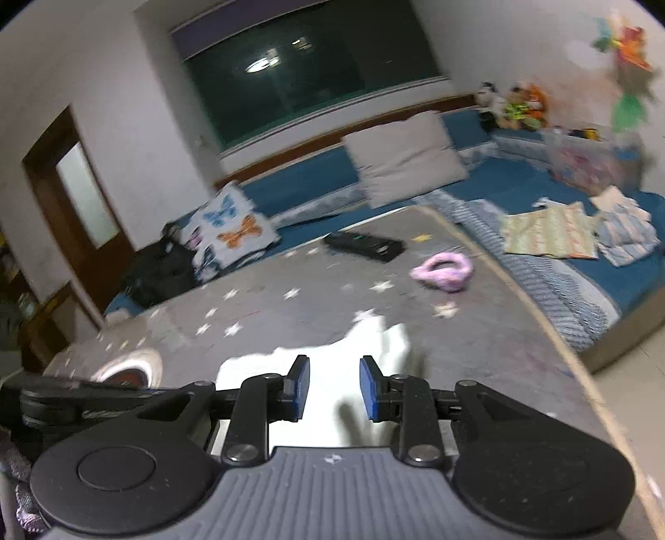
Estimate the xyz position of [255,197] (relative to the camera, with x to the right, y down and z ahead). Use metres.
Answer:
(-0.479, -0.459, 1.854)

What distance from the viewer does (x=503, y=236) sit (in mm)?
937

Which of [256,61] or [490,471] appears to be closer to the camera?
[490,471]

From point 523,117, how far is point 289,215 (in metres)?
1.545

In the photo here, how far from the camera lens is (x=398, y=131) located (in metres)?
1.641

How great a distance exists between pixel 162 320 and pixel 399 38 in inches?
112.03

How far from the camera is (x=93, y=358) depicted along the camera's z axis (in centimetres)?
53.5

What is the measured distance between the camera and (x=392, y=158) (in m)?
1.653

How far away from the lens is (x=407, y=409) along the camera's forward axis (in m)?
0.074

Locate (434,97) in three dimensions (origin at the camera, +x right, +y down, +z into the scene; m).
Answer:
(0.871, -1.498, 2.251)

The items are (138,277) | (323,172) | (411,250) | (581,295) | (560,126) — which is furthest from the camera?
(323,172)

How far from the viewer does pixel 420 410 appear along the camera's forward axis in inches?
2.82

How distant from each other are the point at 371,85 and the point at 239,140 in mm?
1260

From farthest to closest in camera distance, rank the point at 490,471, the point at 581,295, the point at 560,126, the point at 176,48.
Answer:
the point at 176,48 > the point at 560,126 > the point at 581,295 > the point at 490,471

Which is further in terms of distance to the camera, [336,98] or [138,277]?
[336,98]

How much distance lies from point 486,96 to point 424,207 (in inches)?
66.90

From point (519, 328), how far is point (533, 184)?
124.9 centimetres

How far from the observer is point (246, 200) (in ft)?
5.768

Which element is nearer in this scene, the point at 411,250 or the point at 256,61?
the point at 411,250

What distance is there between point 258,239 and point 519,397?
63.46 inches

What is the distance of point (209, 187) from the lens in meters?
2.061

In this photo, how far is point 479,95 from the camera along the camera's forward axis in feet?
5.373

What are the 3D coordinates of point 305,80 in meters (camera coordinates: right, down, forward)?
(-0.234, -1.656, 2.303)
